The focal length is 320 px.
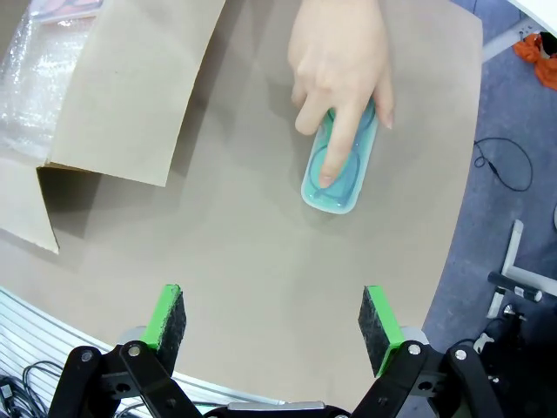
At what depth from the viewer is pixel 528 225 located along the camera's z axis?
1.094 metres

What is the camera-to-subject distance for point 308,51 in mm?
245

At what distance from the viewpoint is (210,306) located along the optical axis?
14.02 inches

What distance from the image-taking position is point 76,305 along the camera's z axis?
0.358 metres

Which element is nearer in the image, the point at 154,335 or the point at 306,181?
the point at 154,335

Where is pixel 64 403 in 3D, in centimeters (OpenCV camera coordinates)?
(-6.0, 5.3, 6.3)

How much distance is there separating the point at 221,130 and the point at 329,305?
0.235 metres

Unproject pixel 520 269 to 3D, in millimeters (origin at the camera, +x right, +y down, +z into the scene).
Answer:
(964, 217, 993)

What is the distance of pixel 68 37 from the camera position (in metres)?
0.325

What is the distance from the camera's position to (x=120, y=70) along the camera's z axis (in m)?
0.263

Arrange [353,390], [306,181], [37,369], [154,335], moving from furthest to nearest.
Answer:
1. [37,369]
2. [353,390]
3. [306,181]
4. [154,335]

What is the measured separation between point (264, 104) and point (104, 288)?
0.990 ft

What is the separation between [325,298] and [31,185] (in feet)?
1.137

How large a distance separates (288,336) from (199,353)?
0.373 feet

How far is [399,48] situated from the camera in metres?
0.334

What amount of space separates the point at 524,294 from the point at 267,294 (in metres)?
1.063

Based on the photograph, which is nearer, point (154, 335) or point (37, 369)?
point (154, 335)

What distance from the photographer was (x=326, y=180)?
0.299m

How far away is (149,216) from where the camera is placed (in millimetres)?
349

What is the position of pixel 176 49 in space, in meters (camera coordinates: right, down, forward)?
(-0.107, -0.172, 0.285)

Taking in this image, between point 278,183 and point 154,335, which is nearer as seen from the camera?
point 154,335

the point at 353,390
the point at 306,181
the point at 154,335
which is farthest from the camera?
the point at 353,390

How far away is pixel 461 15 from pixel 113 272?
584mm
